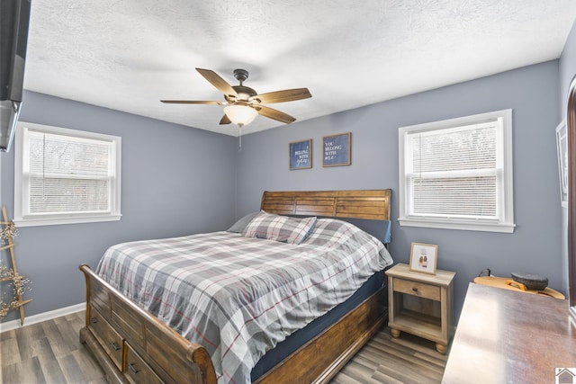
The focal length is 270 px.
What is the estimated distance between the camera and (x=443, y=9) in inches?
65.7

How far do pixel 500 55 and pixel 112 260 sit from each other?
368 cm

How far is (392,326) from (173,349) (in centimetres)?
207

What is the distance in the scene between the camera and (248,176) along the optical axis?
484 cm

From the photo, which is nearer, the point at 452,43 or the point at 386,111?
the point at 452,43

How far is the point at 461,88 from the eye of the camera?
2.70 meters

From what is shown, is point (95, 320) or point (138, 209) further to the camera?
point (138, 209)

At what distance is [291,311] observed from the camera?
1703 mm

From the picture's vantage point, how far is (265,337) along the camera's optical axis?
4.91 feet

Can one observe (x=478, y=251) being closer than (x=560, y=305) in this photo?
No

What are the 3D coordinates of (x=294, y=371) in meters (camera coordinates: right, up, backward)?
(0.04, -1.14, -1.70)

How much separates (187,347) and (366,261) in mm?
1859

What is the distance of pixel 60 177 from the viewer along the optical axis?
3107mm

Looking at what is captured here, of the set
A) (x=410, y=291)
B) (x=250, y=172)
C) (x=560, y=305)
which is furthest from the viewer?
(x=250, y=172)

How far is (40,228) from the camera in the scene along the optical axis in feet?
9.73

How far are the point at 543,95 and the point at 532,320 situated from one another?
2.11 m

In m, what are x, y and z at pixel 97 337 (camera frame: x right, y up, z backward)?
(-1.61, -1.23, -2.28)

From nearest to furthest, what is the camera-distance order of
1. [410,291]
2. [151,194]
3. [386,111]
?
[410,291] → [386,111] → [151,194]

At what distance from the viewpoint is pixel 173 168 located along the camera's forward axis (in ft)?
13.5

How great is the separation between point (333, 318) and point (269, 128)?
3199 millimetres

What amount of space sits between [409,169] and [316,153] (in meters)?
1.34

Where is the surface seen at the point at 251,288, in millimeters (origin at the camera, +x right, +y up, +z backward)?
(-216, -570, -1595)

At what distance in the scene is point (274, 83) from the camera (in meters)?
2.72
